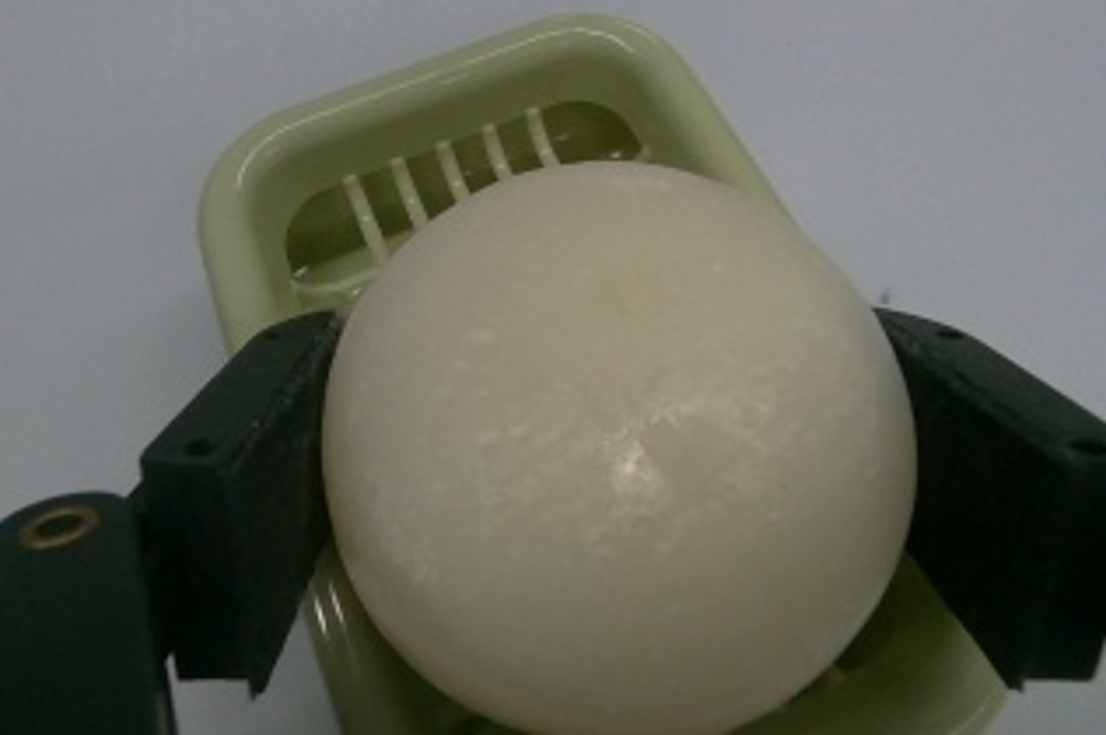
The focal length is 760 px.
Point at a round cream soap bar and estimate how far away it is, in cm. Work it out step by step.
Position in the image: (621, 421)
Opposite edges: (327, 449), (911, 449)
Size in pixels = 911 - 327 = 584 px
Actual size ≈ 6.0 cm
Distance from the camera = focal length × actual size / size in pixels = 760 × 6.0 / 584 = 7.8 cm
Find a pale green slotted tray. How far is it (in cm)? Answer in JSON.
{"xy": [568, 92], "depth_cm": 13.7}
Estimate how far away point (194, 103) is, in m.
0.168
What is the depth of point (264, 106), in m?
0.167
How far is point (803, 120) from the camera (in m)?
0.161
